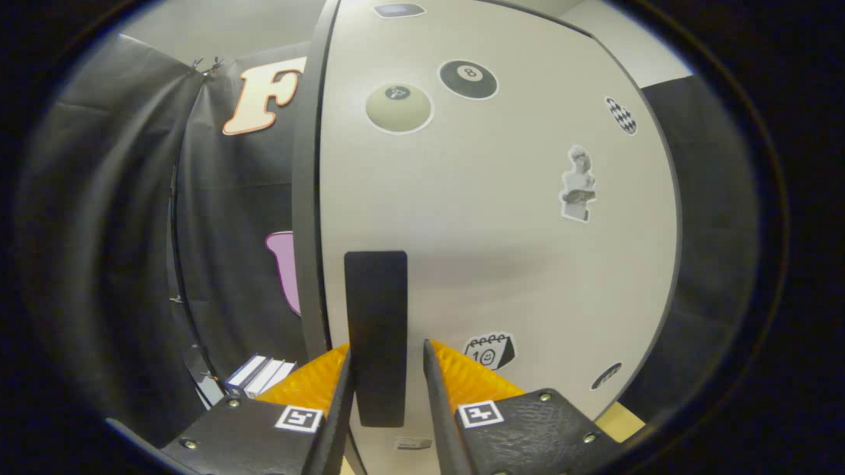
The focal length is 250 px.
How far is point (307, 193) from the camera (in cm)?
14.5
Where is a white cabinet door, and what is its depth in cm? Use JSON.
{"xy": [508, 265], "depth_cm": 15.3}
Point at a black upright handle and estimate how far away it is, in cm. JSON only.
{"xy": [375, 296], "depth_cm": 13.4}
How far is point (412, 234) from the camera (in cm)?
14.9
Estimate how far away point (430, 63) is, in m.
0.142
